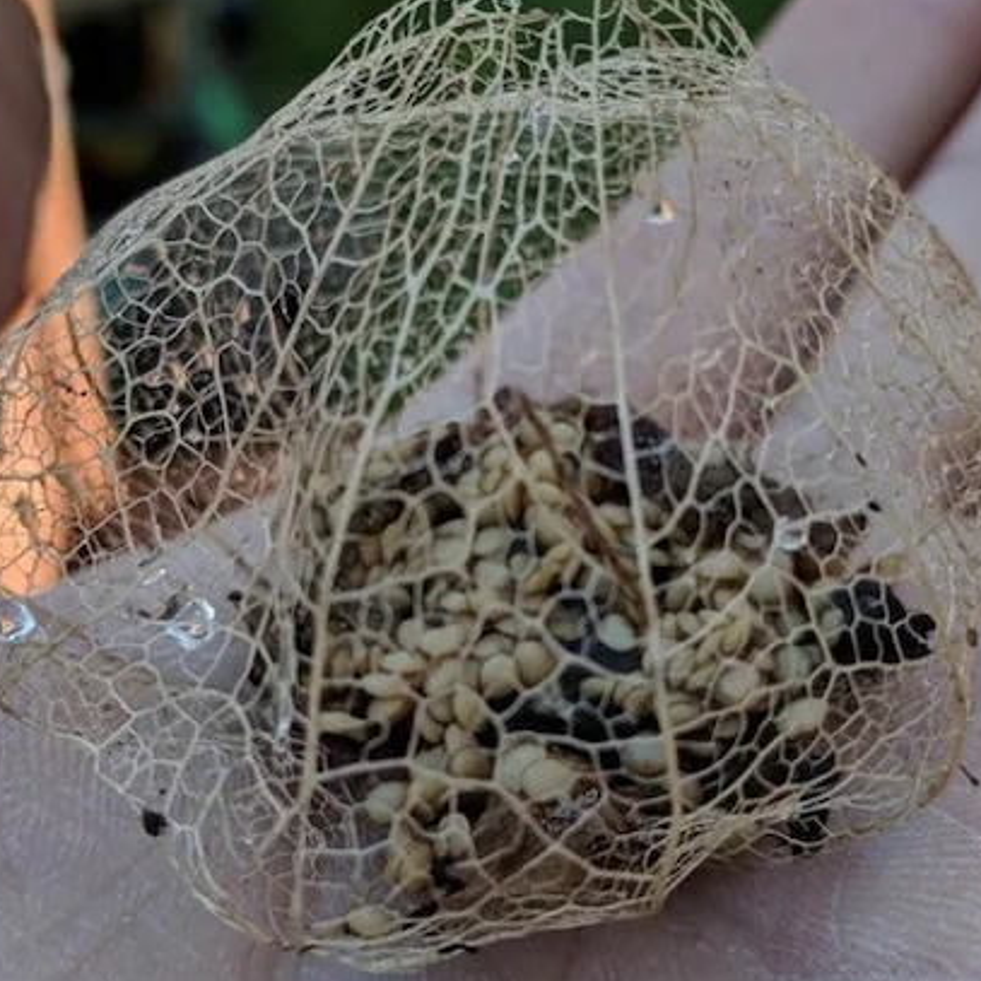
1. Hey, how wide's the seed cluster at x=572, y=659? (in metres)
0.026 metres
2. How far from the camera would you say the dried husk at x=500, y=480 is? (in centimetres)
10.7 centimetres
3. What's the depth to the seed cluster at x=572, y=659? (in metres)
0.102 metres
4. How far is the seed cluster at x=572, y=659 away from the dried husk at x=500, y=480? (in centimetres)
0.9 centimetres
